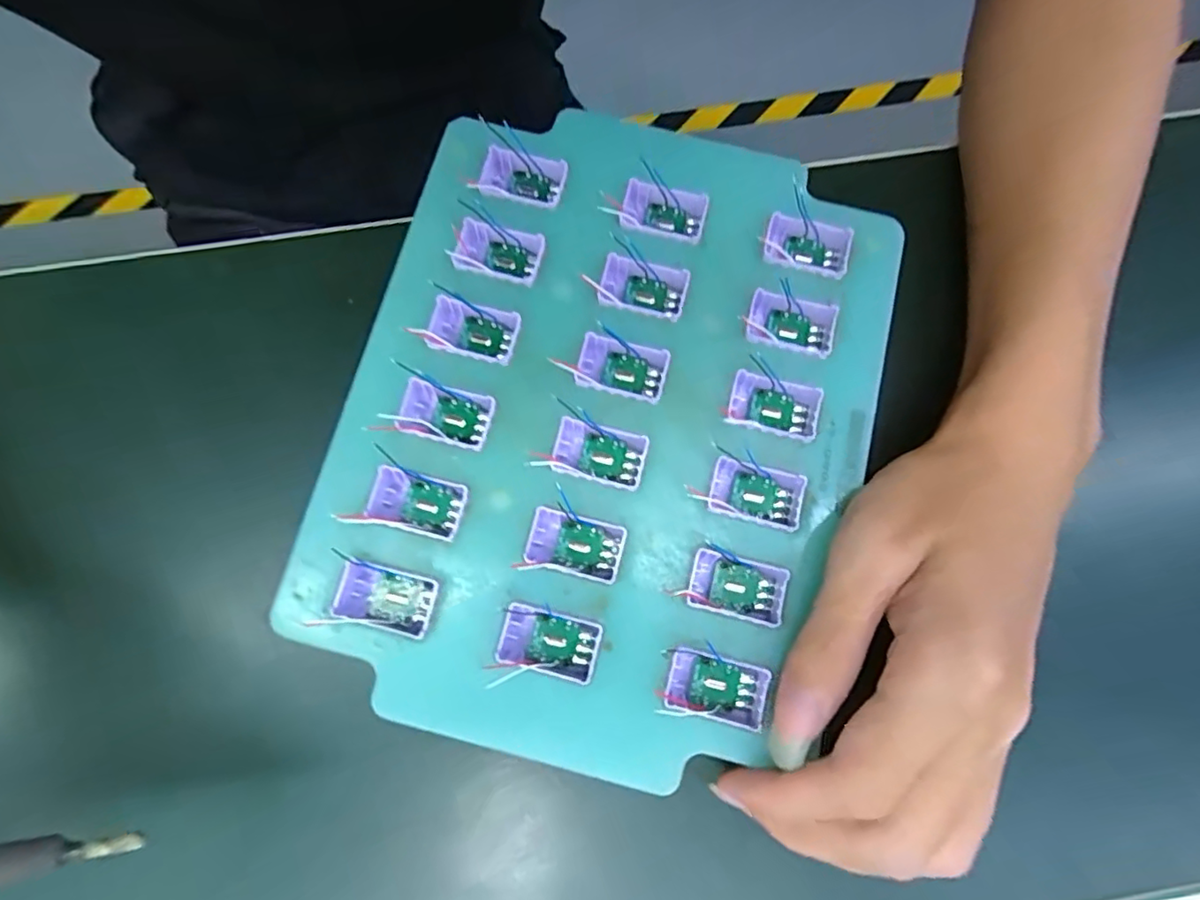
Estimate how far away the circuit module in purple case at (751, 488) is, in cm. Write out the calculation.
Edges: (710, 483), (801, 507)
Actual size: about 3.3 cm
Apparent size = sqrt((801 - 710)^2 + (507 - 483)^2) = 94 px
Focal length: about 580 px
Distance = focal length * actual size / apparent size = 580 * 3.3 / 94 = 20.4 cm
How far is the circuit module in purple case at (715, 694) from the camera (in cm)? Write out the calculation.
Edges: (666, 677), (767, 700)
Actual size: about 3.3 cm
Apparent size = sqrt((767 - 666)^2 + (700 - 677)^2) = 104 px
Distance = focal length * actual size / apparent size = 580 * 3.3 / 104 = 18.4 cm
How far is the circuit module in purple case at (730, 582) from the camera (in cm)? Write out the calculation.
Edges: (690, 574), (784, 599)
Actual size: about 3.3 cm
Apparent size = sqrt((784 - 690)^2 + (599 - 574)^2) = 97 px
Distance = focal length * actual size / apparent size = 580 * 3.3 / 97 = 19.7 cm
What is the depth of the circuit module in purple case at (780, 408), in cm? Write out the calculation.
Edges: (729, 395), (819, 418)
Actual size: about 3.3 cm
Apparent size = sqrt((819 - 729)^2 + (418 - 395)^2) = 93 px
Distance = focal length * actual size / apparent size = 580 * 3.3 / 93 = 20.6 cm
